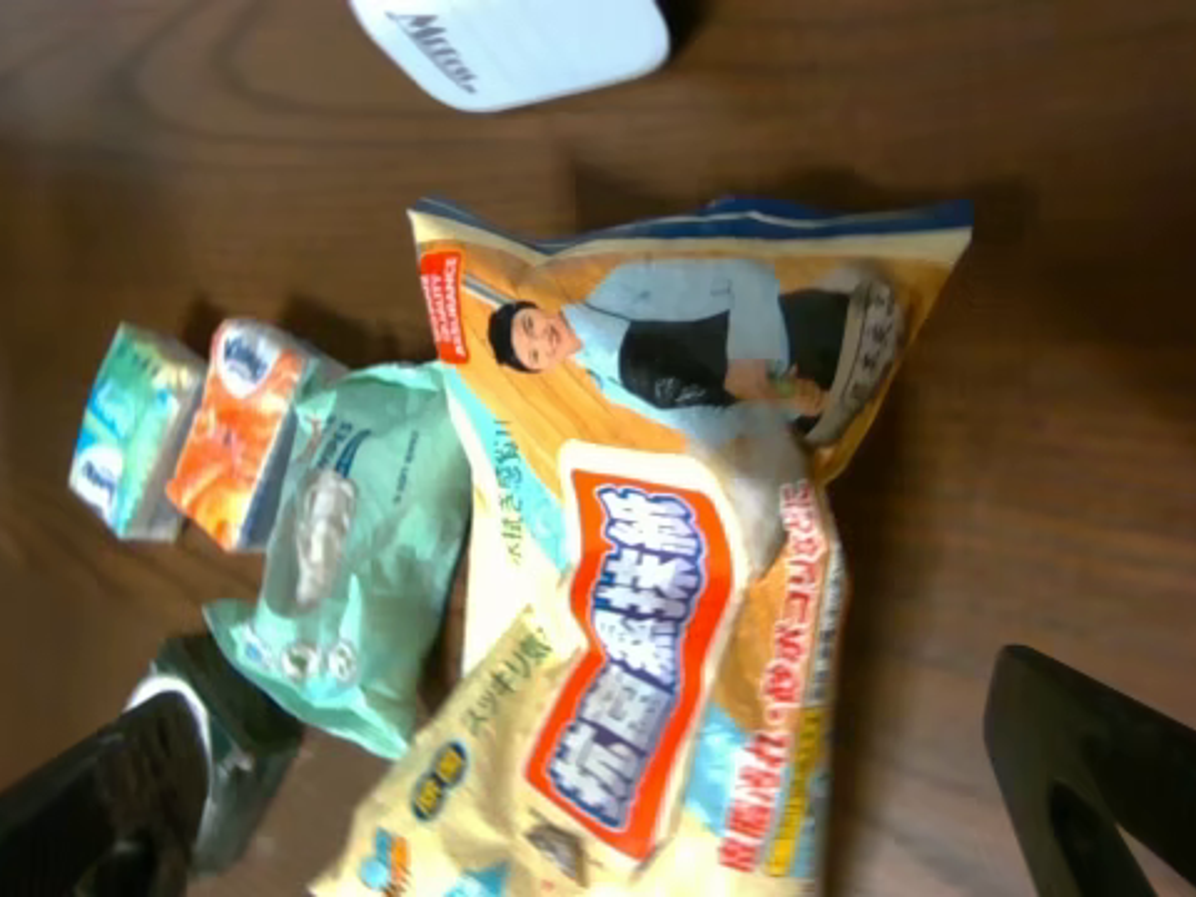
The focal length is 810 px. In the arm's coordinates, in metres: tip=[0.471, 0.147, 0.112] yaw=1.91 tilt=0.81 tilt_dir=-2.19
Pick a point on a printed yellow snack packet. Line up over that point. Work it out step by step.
Printed yellow snack packet: pixel (671, 347)
Spot straight below the gripper: (771, 690)
Offset right in the image ≈ -0.013 m
Offset up in the image ≈ 0.068 m
Image right, in the arm's axes = (cos(yaw), sin(yaw)) = (cos(1.91), sin(1.91)) = (-0.333, 0.943)
Image up, in the arm's axes = (-sin(yaw), cos(yaw)) = (-0.943, -0.333)
Move = offset right · image right + offset up · image up = -0.013 · (-0.333, 0.943) + 0.068 · (-0.943, -0.333) = (-0.060, -0.035) m
Target = tip + move = (0.471, 0.147) + (-0.060, -0.035) = (0.411, 0.112) m
Distance to move = √((-0.060)² + (-0.035)²) = 0.069 m
Lined up before moving (within 0.02 m)? 0.069 ≥ 0.02, so no
